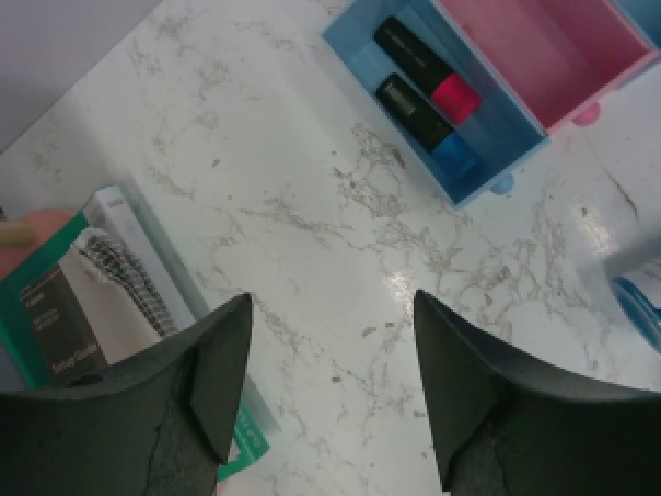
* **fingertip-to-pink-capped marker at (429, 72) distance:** 25.3 cm
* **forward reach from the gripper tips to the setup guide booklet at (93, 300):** 14.2 cm
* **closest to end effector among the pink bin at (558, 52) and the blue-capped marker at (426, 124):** The blue-capped marker
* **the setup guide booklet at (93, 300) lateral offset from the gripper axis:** Left by 24.7 cm
